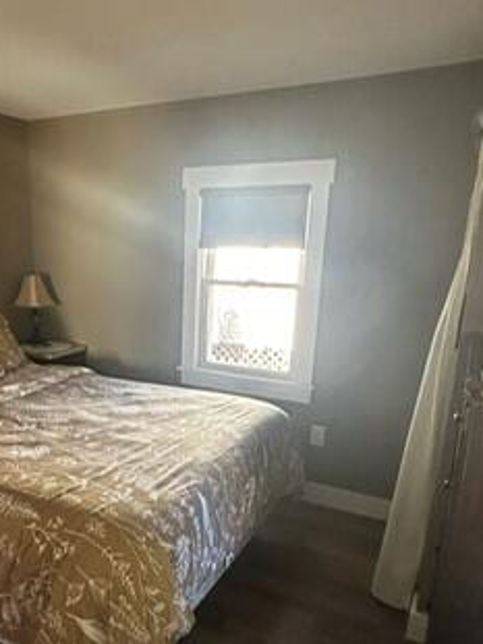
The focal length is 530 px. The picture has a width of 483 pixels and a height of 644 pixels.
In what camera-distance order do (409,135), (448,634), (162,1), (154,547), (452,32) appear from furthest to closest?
1. (409,135)
2. (452,32)
3. (162,1)
4. (154,547)
5. (448,634)

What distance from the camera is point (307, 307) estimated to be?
10.6 feet

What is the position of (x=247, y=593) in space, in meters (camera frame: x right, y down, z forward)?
(0.02, 1.23, 2.30)

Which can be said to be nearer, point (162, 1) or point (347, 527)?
point (162, 1)

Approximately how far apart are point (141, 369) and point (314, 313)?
50.1 inches

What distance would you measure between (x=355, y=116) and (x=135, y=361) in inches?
78.3

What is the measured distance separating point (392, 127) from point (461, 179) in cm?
43

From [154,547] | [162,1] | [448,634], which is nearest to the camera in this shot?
[448,634]

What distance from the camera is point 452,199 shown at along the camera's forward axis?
2.89m

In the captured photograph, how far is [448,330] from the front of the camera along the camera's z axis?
7.53 ft

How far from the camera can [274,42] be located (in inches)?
99.2

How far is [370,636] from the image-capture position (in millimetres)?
2112

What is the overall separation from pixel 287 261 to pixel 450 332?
4.10ft

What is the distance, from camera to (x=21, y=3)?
6.49 ft

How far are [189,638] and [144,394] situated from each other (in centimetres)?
126

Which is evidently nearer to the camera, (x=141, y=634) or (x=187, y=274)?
(x=141, y=634)

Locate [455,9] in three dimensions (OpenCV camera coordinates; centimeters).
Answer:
(74, -112, 226)

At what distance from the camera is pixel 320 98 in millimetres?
3106

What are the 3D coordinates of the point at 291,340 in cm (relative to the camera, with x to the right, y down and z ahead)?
(27, 14, 333)

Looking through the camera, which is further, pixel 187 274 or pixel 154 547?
pixel 187 274

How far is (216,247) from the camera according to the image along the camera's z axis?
343cm

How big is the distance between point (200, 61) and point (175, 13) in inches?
22.0

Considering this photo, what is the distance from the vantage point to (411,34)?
8.14 feet
